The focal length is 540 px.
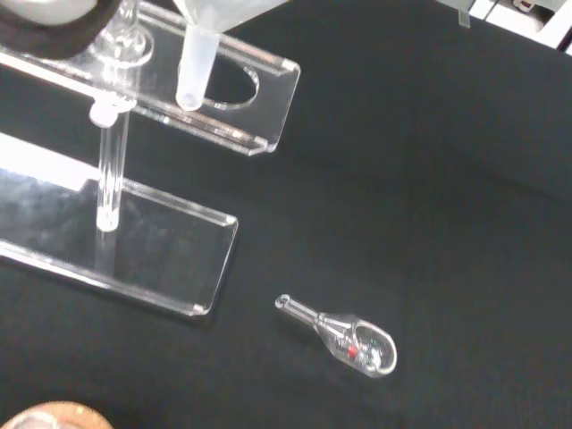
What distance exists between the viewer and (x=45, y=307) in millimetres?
394

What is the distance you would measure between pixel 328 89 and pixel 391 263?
0.760 feet

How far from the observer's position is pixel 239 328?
42.9 centimetres

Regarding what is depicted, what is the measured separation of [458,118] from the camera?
67.6 cm

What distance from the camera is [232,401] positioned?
39.5 centimetres

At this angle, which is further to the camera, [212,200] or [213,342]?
[212,200]

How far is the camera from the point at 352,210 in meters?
0.536

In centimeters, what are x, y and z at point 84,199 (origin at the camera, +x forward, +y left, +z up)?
(45.4, 16.8, 1.3)

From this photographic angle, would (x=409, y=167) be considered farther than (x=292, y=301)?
Yes

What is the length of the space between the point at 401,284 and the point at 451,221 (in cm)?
11.1

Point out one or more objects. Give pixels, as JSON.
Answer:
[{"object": "small glass scoop", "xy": [344, 335]}, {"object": "funnel", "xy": [201, 54]}]

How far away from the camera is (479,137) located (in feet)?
2.190

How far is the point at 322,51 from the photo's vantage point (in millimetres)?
672

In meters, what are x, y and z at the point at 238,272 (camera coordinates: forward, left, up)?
(0.457, 0.042, -0.048)

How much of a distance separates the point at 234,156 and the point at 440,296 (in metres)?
0.235

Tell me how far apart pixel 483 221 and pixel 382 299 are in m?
0.174

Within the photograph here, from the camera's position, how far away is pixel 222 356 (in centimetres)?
41.2

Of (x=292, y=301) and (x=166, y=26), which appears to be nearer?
(x=166, y=26)
